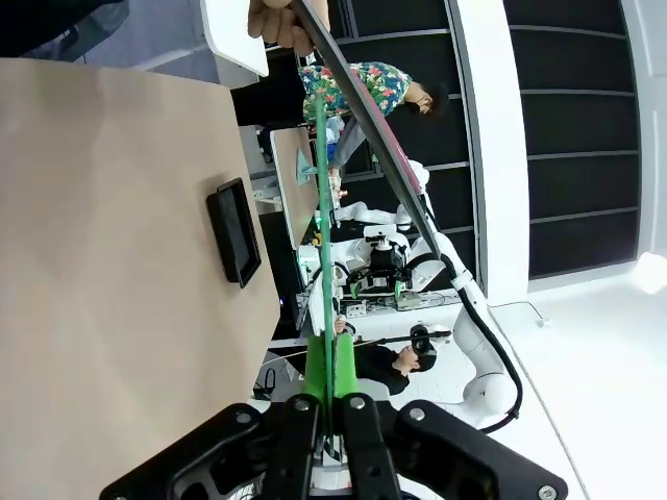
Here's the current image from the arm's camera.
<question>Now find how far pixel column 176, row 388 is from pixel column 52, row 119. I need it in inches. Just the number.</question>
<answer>14.0</answer>
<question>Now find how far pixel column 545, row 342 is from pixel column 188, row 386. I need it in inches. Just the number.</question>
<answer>168.0</answer>
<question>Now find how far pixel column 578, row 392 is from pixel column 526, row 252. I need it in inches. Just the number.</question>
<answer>86.3</answer>
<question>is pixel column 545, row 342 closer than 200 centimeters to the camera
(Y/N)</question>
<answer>N.</answer>
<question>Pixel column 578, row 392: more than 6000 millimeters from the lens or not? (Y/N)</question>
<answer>N.</answer>
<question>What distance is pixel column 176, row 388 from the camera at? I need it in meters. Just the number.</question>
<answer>0.447</answer>
